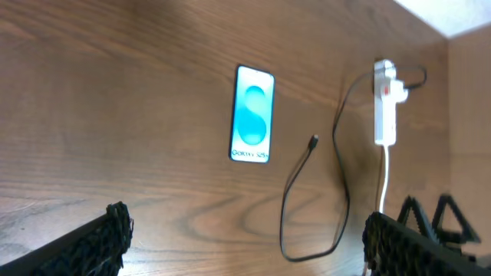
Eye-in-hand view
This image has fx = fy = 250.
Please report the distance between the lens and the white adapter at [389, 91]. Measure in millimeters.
575mm.
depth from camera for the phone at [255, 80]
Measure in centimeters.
42.7cm.
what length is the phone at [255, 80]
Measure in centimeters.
15.8cm.
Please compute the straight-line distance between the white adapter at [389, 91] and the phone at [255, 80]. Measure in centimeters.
34.9cm.
